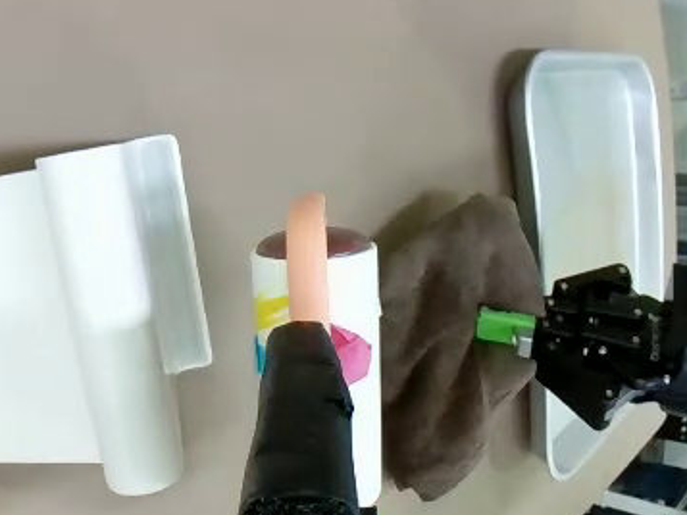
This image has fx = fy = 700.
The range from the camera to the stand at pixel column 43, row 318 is 20.9 centimetres.
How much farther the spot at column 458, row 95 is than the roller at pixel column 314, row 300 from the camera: 28.8 centimetres.
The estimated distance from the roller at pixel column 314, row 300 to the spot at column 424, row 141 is 28.2 centimetres.
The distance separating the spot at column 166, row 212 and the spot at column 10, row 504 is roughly 14.2 centimetres.
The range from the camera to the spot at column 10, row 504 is 25.9 centimetres.
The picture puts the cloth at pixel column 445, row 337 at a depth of 42.3 centimetres.
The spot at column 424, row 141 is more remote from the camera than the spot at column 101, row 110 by 16.2 centimetres.
